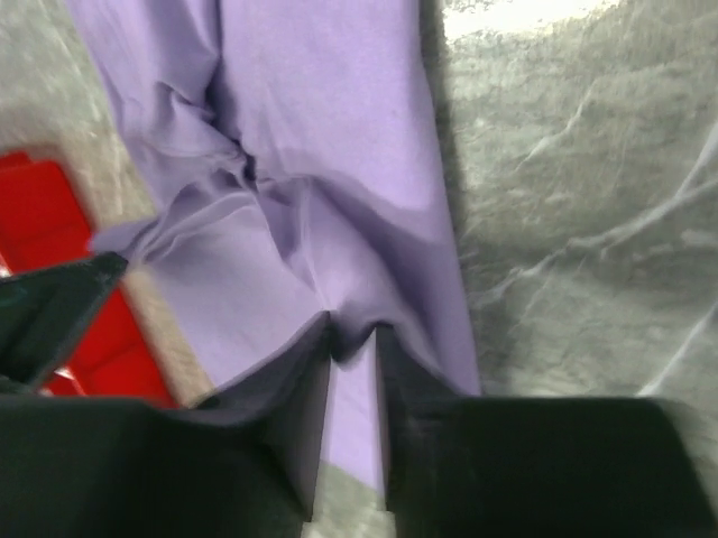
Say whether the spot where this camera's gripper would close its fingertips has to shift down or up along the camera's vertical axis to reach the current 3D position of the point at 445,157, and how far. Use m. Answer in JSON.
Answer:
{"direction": "up", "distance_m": 0.057}

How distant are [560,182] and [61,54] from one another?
345 millimetres

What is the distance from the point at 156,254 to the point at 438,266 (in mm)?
182

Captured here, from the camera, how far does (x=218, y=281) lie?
0.892 ft

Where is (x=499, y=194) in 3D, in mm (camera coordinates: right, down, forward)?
(45, -25, 149)

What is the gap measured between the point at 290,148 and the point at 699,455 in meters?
0.19

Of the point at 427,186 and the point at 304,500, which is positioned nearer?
the point at 304,500

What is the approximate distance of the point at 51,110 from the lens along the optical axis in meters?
0.36

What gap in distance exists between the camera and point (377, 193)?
16.9cm

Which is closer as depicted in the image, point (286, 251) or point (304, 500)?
point (304, 500)

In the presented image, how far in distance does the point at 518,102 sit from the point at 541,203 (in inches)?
1.28

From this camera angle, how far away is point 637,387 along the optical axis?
0.490ft

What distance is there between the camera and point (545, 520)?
2.9 centimetres

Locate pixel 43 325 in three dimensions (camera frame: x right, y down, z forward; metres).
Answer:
(-0.172, 0.031, 0.231)

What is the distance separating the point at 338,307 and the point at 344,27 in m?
0.10

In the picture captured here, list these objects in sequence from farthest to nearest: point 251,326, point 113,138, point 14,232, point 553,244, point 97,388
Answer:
point 97,388, point 14,232, point 113,138, point 251,326, point 553,244

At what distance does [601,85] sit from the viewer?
117 mm

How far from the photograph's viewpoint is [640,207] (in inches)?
4.90

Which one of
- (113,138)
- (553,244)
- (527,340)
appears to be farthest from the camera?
(113,138)

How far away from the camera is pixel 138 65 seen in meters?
0.20

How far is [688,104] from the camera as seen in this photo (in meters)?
0.11

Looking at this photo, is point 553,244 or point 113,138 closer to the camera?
point 553,244

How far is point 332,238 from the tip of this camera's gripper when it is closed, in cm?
4.1

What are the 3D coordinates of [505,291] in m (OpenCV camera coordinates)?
(0.052, 0.009, 0.166)

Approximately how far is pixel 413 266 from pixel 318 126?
0.07 metres

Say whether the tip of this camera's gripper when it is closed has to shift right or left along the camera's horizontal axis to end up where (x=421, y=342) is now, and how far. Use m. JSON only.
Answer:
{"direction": "right", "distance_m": 0.025}

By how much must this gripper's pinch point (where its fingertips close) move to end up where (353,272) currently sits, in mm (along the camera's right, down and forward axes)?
(0, -16, 15)
